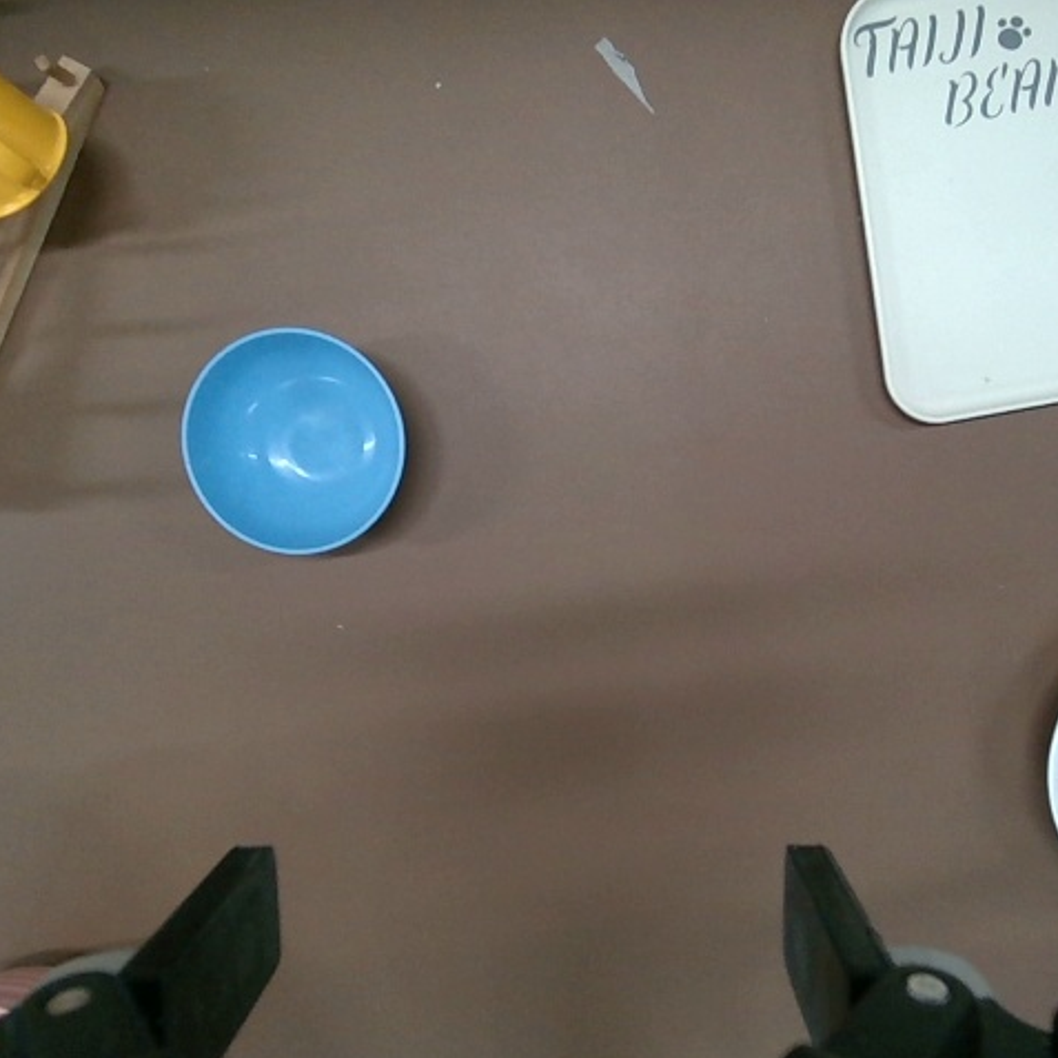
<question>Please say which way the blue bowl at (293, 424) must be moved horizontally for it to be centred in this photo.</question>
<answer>Right</answer>
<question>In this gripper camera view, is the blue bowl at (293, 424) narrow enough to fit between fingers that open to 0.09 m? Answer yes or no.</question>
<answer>No</answer>
